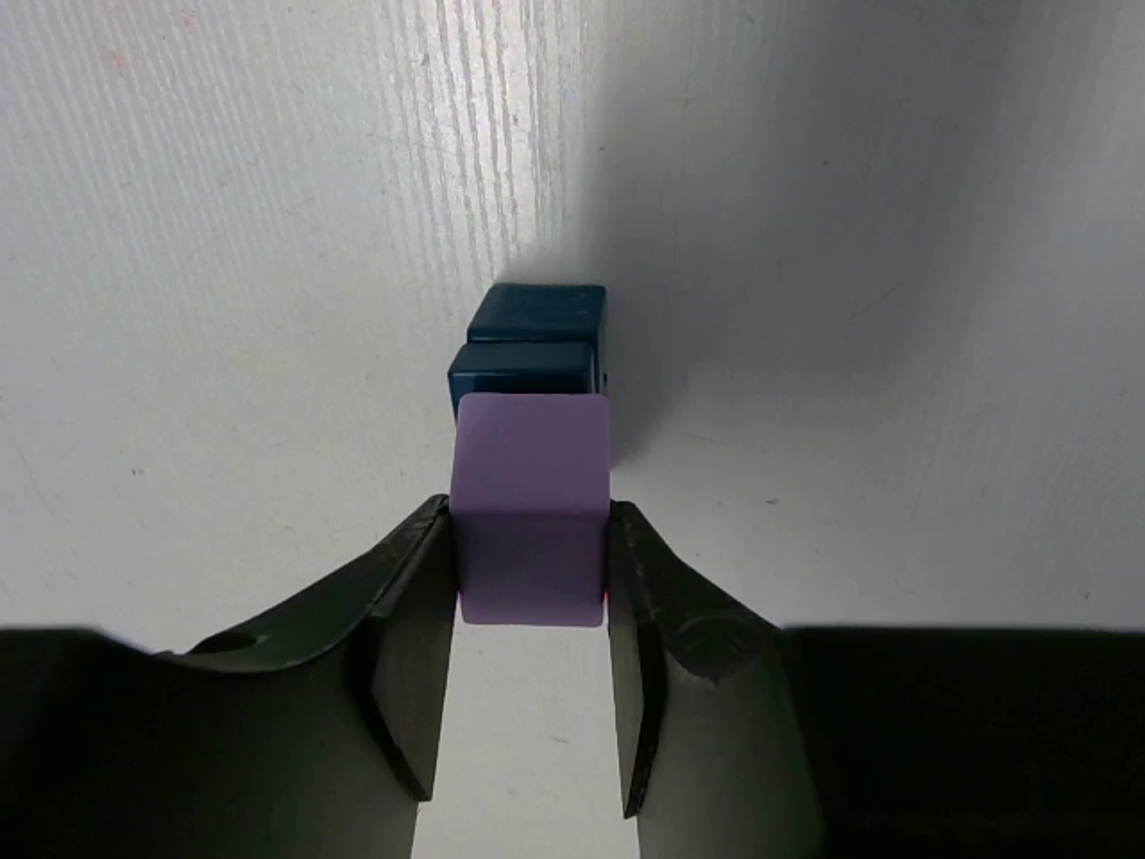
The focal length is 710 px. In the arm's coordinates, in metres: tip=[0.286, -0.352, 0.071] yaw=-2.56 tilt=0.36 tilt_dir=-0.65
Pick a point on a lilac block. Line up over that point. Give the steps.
Lilac block: pixel (530, 455)
Where the gripper would land: (533, 515)
Gap right in the picture ≈ 0.000 m
Gap up in the picture ≈ 0.017 m
Picture right, in the arm's axes = (cos(yaw), sin(yaw)) = (cos(-2.56), sin(-2.56)) = (-0.836, -0.549)
Picture up, in the arm's axes = (-sin(yaw), cos(yaw)) = (0.549, -0.836)
Move = gap right × picture right + gap up × picture up = 0.000 × (-0.836, -0.549) + 0.017 × (0.549, -0.836) = (0.009, -0.014) m
Goal = tip + move = (0.286, -0.352) + (0.009, -0.014) = (0.295, -0.366) m
Length of the move = √(0.009² + (-0.014)²) = 0.017 m
Lined up to begin with (within 0.02 m)? 0.017 < 0.02, so yes
